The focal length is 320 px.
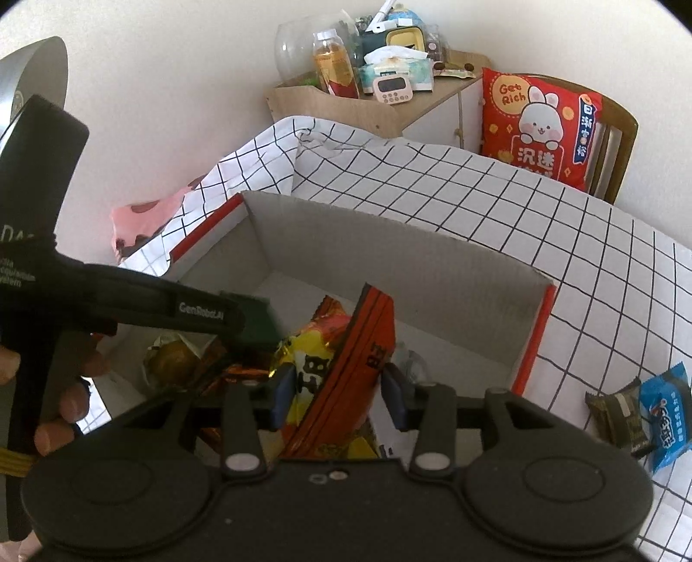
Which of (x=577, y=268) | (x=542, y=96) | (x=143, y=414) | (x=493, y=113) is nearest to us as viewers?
(x=143, y=414)

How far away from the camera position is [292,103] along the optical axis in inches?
23.29

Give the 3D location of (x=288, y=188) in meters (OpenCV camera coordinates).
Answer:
(-0.076, -0.157, 0.455)

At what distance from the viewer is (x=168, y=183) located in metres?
0.567

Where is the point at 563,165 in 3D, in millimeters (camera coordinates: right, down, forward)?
(612, -354, 675)

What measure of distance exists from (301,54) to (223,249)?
0.513 metres

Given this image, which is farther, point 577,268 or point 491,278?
point 577,268

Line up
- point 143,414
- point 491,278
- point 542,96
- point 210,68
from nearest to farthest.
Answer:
point 143,414, point 491,278, point 210,68, point 542,96

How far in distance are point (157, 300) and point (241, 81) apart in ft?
2.215

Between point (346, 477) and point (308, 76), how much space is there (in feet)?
2.355

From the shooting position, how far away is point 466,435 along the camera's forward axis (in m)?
0.191

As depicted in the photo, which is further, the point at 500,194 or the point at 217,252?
the point at 500,194

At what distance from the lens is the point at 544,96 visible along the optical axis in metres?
0.603

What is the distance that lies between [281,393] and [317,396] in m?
0.015

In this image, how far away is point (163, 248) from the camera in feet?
1.362

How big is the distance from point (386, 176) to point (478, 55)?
0.723m

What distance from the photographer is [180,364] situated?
0.259m

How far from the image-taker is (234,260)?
0.310 meters

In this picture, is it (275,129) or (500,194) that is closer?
(500,194)

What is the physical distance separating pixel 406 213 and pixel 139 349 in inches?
13.04

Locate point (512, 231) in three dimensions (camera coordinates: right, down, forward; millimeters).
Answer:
(198, -72, 327)

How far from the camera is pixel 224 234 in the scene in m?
0.287

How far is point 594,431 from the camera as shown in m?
0.180
